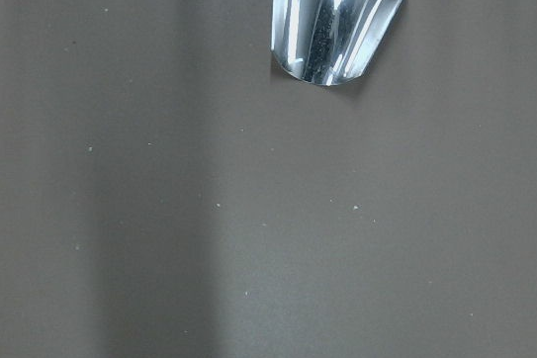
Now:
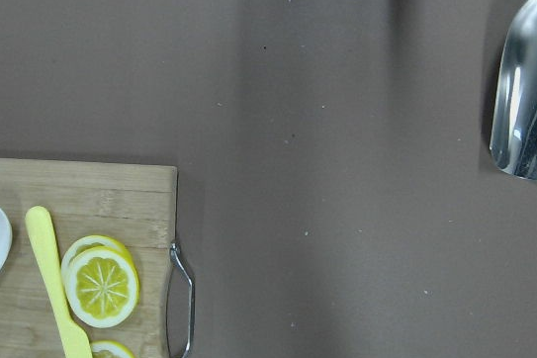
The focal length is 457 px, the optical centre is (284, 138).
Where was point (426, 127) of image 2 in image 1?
[217, 32]
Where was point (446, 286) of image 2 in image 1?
[239, 198]
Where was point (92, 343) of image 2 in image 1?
out of view
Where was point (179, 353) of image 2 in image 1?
out of view
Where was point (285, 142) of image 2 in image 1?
[65, 50]
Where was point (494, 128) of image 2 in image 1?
[280, 29]
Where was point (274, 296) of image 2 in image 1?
[57, 218]
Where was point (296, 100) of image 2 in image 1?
[76, 3]
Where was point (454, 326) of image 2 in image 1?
[248, 239]
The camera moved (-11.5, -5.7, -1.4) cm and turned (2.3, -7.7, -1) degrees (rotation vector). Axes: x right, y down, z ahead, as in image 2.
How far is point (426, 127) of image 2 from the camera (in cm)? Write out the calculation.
In image 1: (217, 32)
Lens distortion: small
Without the rotation = (217, 32) rotated by (-2.3, 7.7, 1) degrees = (281, 52)
Parallax in x = 281 - 426 = -145 px
Pixels from centre = 281 - 284 = -3 px
Depth = (focal length · move right - pixels from centre · move ahead) / parallax = (457 · (-11.5) - (-3) · (-1.4)) / (-145) = (-5255.5 - 4.2) / (-145) = -5259.7 / (-145) = 36.3 cm
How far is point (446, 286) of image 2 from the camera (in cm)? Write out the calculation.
In image 1: (239, 198)
Lens distortion: small
Without the rotation = (239, 198) rotated by (-2.3, 7.7, 1) degrees = (299, 216)
Parallax in x = 299 - 446 = -147 px
Pixels from centre = 299 - 284 = 15 px
Depth = (focal length · move right - pixels from centre · move ahead) / parallax = (457 · (-11.5) - 15 · (-1.4)) / (-147) = (-5255.5 - (-21)) / (-147) = -5234.5 / (-147) = 35.6 cm
